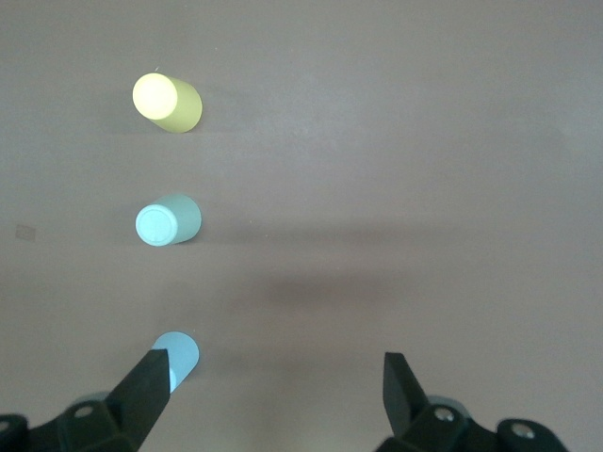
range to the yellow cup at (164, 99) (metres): 0.45
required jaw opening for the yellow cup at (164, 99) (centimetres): 6
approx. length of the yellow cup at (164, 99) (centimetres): 10
